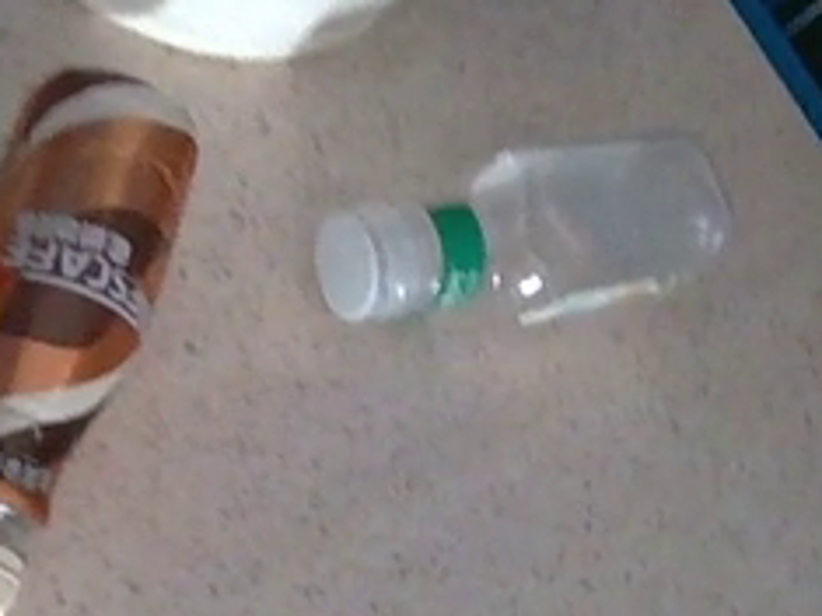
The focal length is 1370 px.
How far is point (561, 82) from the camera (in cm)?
60.1
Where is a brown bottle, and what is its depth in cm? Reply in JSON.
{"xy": [54, 341], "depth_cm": 38.1}
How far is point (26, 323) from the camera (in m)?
0.384
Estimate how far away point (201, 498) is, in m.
0.437
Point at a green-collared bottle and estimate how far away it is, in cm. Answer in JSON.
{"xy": [536, 236], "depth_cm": 48.0}
